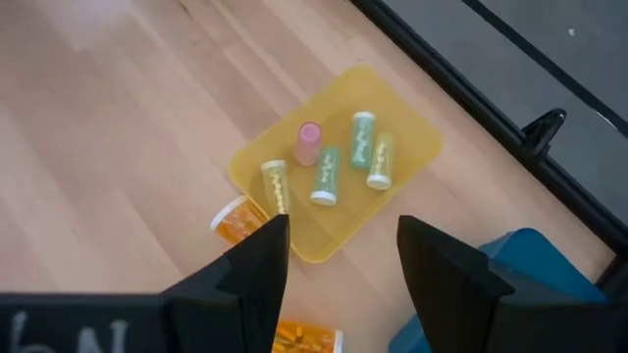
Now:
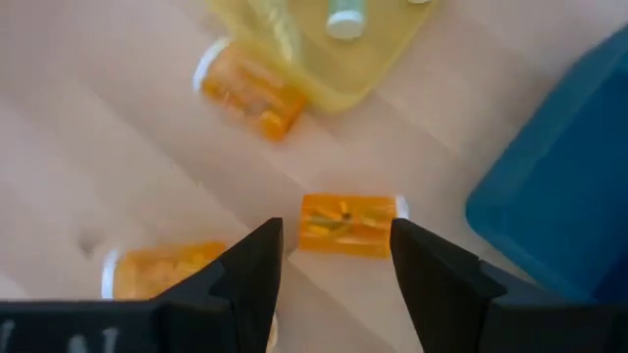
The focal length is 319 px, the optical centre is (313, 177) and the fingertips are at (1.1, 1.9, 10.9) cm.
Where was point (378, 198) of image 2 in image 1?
[324, 331]
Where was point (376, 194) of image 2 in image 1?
[323, 327]
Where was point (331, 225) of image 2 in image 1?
[288, 345]
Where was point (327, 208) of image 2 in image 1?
[287, 330]
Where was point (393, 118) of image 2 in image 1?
[349, 270]
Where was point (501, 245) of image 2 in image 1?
out of view
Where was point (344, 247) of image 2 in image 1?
out of view
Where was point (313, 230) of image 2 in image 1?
[276, 346]
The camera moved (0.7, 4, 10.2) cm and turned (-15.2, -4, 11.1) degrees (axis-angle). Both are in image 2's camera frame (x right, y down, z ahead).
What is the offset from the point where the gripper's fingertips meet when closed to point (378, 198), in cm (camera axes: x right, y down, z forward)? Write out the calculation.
Same point in image 1: (324, 331)
Lens distortion: small
Corrected for the turn = (324, 331) rotated by (15.2, 4, -11.1) degrees = (364, 231)
Disparity in y = 231 − 198 = 33 px
Pixels from centre = 231 − 177 = 54 px
Depth = (focal length × move down − pixels from centre × move ahead) / disparity = (319 × 4 − 54 × 10.2) / 33 = (1276 − 550.8) / 33 = 725.2 / 33 = 22.0 cm
Right of the camera = (x − centre x) × depth / focal length = (378 − 313) × 22.0 / 319 = 4.5 cm
Down from the camera = (y − centre y) × depth / focal length = (198 − 177) × 22.0 / 319 = 1.4 cm
Offset = (right, down, depth) − fingertips = (4.5, 1.4, 22.0) − (1.1, 1.9, 10.9) = (3.4, -0.5, 11.1) cm
Is that point where the fingertips would close? no
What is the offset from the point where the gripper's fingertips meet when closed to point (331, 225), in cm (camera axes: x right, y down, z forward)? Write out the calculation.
Same point in image 1: (288, 345)
Lens distortion: small, but there's too little parallax to triangulate reliably
Estimated depth ≈ 22.0 cm
Right of the camera = (x − centre x) × depth / focal length = (331 − 313) × 22.0 / 319 = 1.2 cm
Down from the camera = (y − centre y) × depth / focal length = (225 − 177) × 22.0 / 319 = 3.3 cm
Offset = (right, down, depth) − fingertips = (1.2, 3.3, 22.0) − (1.1, 1.9, 10.9) = (0.1, 1.4, 11.1) cm
Is that point where the fingertips would close? no
